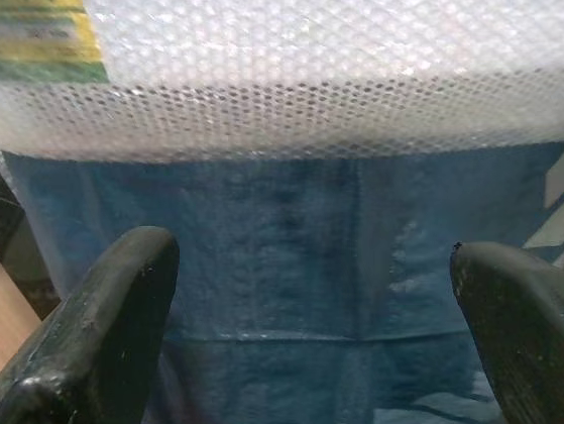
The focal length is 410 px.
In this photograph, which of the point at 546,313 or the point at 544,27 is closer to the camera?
the point at 546,313

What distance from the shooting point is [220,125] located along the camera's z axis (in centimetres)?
29.7

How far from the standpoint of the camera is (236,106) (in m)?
0.287

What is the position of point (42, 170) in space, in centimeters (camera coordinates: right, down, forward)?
(-19.7, -3.5, 33.4)

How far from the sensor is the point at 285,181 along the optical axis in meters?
0.339

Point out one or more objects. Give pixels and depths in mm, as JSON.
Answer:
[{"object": "blue tarp", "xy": [287, 270], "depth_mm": 392}]

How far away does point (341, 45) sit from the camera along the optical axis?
259mm

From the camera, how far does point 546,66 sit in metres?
0.289

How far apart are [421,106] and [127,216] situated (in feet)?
0.859

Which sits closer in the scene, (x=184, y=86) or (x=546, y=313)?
(x=546, y=313)

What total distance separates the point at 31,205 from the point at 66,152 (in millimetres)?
94

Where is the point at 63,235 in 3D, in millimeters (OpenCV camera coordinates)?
(-211, 23, 392)

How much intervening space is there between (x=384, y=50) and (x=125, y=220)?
0.258 metres

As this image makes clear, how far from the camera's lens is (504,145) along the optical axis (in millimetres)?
336

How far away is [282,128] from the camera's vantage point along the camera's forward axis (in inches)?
11.88

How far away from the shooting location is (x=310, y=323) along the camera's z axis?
42.8 centimetres
